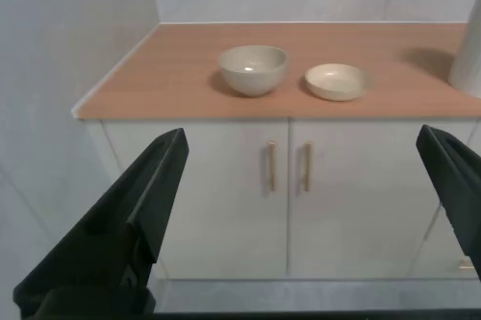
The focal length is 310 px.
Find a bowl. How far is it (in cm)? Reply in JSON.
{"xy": [253, 63], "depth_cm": 68.5}
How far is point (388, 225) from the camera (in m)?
0.840
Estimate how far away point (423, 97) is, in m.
0.630
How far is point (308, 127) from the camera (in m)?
0.639
